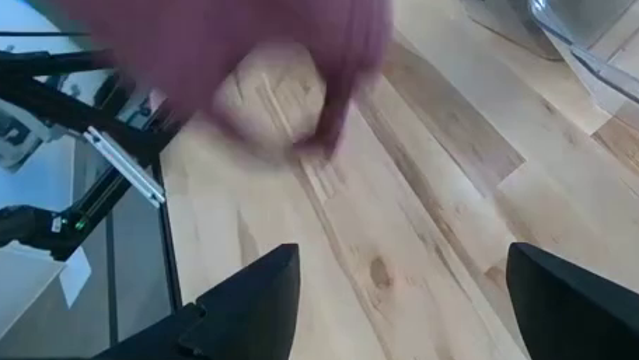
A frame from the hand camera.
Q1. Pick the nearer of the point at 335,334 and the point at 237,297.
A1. The point at 237,297.

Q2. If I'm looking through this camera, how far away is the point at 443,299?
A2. About 34.3 cm.

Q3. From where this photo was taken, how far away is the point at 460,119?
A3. About 39.5 cm.

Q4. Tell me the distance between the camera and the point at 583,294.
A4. About 7.2 cm.

